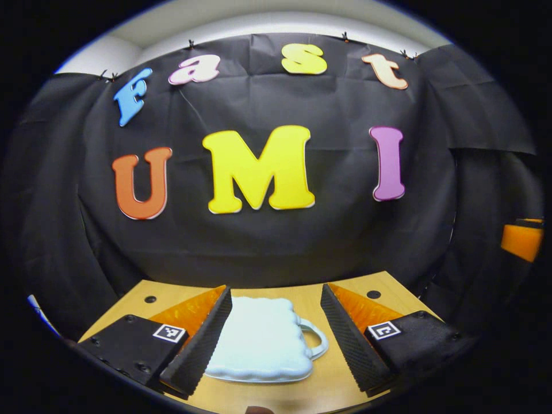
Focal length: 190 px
sensor-to-point x=267, y=141 distance	53 cm
point x=328, y=233 observed depth	58 cm
real distance point x=314, y=143 to point x=267, y=141	15 cm
depth at point x=179, y=229	56 cm
distance point x=179, y=229 to point x=248, y=213	26 cm
distance between point x=328, y=233 and point x=407, y=119	61 cm
